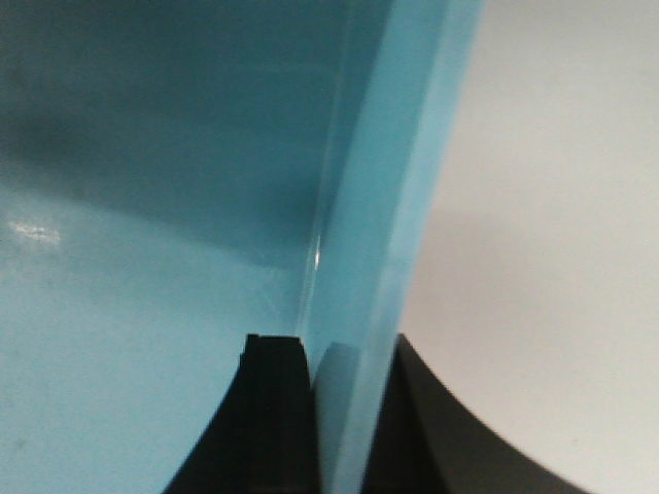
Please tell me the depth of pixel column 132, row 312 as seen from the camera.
17.1 cm
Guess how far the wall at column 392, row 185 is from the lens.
9.5 cm
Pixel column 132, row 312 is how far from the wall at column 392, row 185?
11.4 cm
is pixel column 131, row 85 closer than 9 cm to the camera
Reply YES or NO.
NO
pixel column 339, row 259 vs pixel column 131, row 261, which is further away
pixel column 131, row 261
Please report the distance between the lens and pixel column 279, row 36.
15.6 cm
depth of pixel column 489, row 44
16.5 cm
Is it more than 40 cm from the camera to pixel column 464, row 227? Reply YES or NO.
NO
